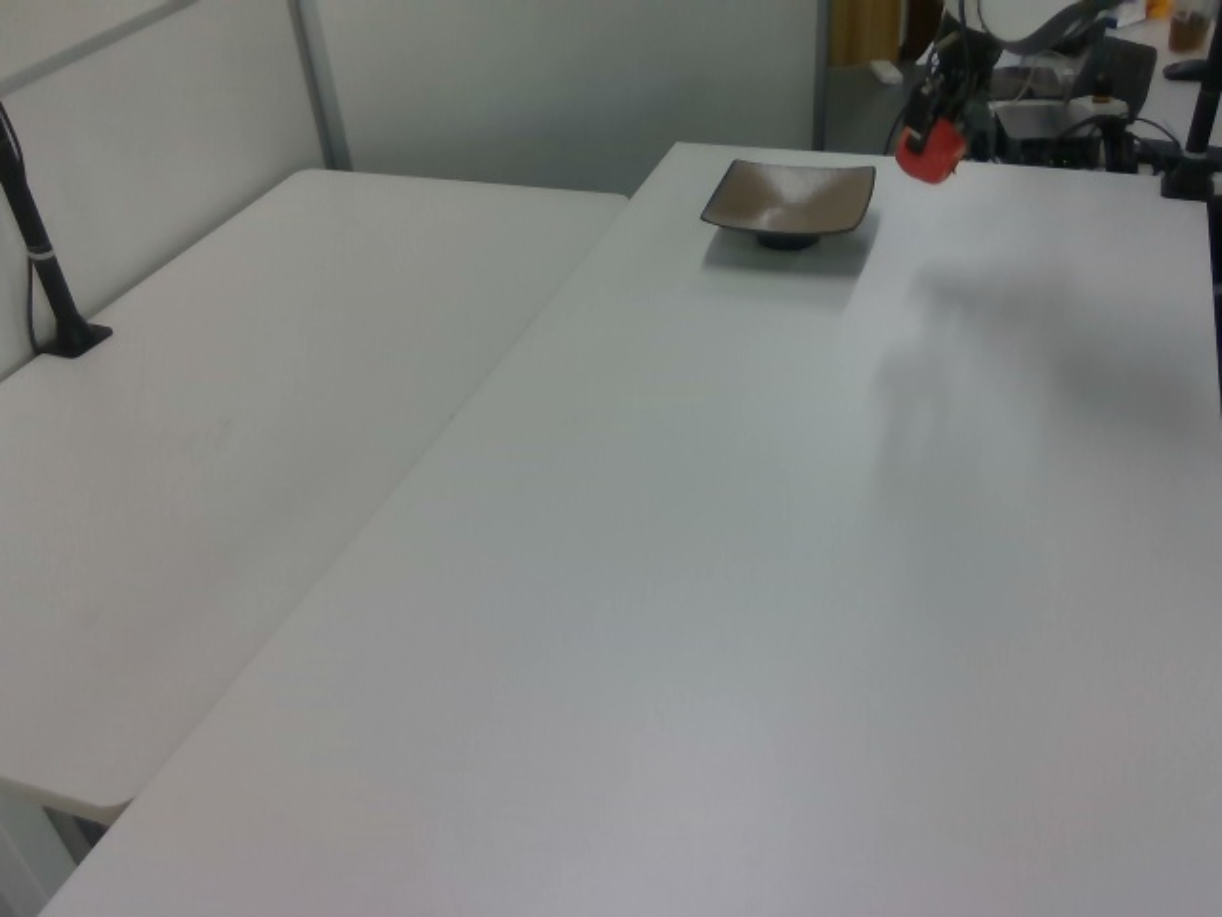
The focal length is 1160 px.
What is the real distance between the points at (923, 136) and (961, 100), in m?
0.067
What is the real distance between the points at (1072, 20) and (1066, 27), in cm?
1.0
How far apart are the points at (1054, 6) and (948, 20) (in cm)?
21.5
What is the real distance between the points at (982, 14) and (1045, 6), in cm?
6.8
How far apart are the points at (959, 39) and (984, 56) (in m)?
0.033
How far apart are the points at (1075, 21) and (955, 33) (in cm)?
21.3
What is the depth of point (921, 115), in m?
1.309
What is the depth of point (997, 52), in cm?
126.4
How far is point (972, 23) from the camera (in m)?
1.225
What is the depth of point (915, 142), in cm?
136.3
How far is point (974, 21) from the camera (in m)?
1.222
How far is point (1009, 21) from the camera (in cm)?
108.5
